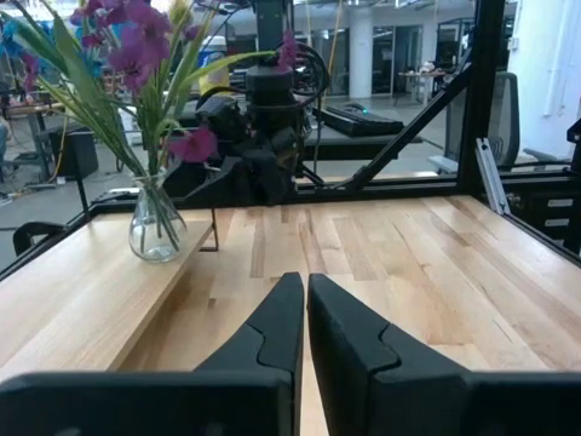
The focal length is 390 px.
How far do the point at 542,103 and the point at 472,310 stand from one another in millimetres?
4004

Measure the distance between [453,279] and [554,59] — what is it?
392.7cm

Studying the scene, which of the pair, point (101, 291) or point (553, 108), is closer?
point (101, 291)

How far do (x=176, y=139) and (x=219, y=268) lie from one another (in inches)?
8.92

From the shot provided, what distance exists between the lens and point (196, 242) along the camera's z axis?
20.65 inches

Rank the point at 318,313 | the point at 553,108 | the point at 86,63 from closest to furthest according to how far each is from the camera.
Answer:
1. the point at 318,313
2. the point at 86,63
3. the point at 553,108

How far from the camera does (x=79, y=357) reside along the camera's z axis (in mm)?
336

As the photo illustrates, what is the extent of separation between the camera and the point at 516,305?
0.475m

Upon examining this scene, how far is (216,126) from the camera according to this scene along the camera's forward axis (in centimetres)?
44.4

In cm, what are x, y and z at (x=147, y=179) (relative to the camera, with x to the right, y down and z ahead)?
(-16.6, -4.4, 44.5)

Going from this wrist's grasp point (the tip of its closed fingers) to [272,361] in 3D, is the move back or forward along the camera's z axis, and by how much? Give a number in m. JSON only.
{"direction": "back", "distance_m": 0.050}

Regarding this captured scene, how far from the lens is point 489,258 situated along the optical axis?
1.920 ft

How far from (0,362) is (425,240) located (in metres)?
0.582

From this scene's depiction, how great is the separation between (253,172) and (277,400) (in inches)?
16.33

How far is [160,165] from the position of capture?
44.9 cm

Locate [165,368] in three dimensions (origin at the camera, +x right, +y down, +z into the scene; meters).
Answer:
(-0.129, 0.155, 0.394)

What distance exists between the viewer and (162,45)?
40.2 centimetres

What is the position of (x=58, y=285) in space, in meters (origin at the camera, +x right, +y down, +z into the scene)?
(-0.285, 0.083, 0.463)

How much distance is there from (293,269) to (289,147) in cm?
18.7

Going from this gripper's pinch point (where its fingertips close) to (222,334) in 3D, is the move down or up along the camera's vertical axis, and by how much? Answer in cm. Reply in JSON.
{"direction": "down", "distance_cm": 11.4}

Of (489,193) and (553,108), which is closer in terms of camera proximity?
(489,193)

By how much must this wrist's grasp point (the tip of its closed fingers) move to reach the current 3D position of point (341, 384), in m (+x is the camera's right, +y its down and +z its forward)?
(0.005, 0.010, -0.037)

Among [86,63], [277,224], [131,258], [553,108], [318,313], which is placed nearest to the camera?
[318,313]

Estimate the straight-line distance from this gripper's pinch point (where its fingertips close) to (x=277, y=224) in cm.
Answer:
62.5

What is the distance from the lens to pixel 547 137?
3758mm

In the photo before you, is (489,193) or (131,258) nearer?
(131,258)

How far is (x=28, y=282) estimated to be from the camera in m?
0.472
